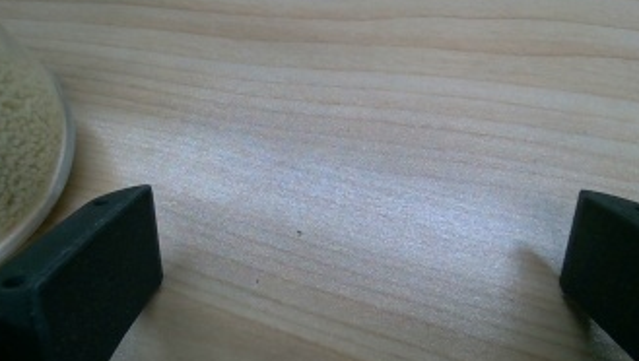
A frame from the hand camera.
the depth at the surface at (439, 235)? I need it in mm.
82 millimeters.
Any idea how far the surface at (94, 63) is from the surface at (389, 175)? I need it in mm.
75 millimeters.
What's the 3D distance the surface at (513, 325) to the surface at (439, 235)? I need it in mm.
20 millimeters.
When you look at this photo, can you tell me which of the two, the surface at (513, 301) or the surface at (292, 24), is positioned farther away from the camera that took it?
The surface at (292, 24).
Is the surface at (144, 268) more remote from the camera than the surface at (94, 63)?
No.
